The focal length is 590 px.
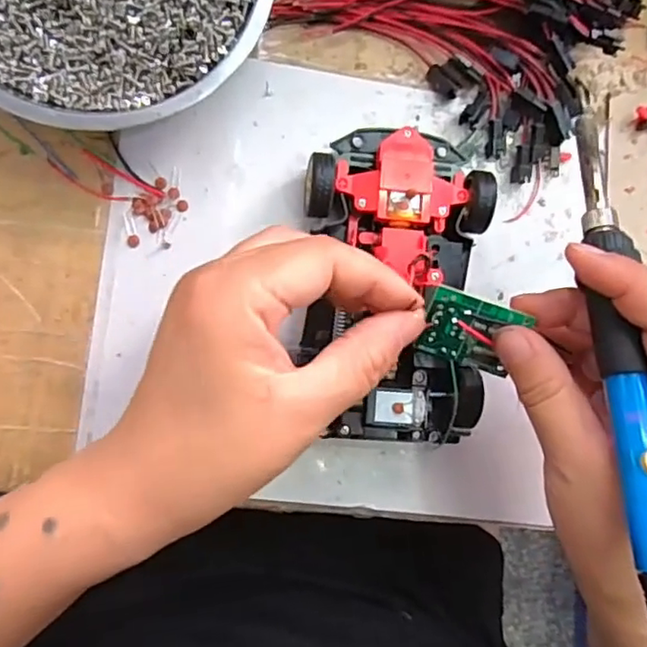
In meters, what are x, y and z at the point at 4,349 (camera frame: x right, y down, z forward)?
(-0.147, 0.012, 0.274)

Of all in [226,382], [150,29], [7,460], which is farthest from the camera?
[7,460]

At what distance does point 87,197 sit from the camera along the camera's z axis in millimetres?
279

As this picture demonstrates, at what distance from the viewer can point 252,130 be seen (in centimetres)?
28.8

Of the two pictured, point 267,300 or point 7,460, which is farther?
point 7,460

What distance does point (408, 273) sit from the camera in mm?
251

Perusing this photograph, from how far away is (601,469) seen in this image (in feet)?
0.676

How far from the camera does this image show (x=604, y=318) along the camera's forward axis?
0.210m

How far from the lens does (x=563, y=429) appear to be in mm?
215

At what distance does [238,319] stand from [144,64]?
0.136 meters

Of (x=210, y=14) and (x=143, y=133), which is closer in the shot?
(x=210, y=14)

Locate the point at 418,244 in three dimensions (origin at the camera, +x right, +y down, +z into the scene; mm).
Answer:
(42, -35, 267)

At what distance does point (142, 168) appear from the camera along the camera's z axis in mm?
281

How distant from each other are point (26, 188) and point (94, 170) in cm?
3.2

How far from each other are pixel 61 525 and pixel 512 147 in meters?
0.260

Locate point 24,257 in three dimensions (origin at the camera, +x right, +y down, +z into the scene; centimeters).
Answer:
(-13.8, -3.1, 27.5)

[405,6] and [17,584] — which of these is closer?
[17,584]

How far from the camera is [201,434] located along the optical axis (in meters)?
0.183

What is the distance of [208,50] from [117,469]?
6.73 inches

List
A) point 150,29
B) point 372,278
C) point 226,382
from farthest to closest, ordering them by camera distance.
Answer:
point 150,29, point 372,278, point 226,382

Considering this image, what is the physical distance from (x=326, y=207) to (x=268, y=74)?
0.078 m

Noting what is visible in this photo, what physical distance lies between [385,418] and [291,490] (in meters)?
0.065

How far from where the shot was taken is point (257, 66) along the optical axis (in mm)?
288
